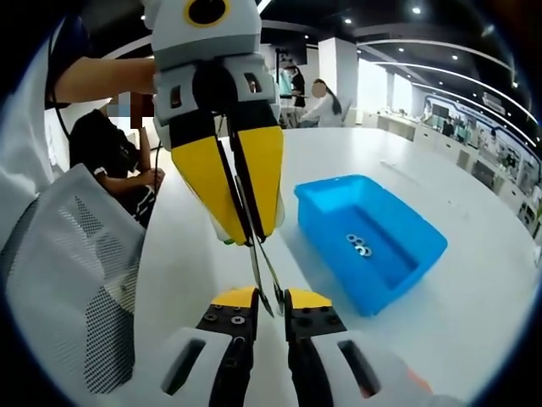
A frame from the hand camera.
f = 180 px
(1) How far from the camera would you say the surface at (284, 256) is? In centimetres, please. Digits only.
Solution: 19.5
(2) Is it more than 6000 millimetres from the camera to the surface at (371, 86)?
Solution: No
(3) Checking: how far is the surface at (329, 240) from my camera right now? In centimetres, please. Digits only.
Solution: 16.7
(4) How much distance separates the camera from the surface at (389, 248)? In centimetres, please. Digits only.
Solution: 18.9
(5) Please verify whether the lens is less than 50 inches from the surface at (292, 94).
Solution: No
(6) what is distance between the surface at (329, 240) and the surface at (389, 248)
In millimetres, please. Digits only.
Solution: 97
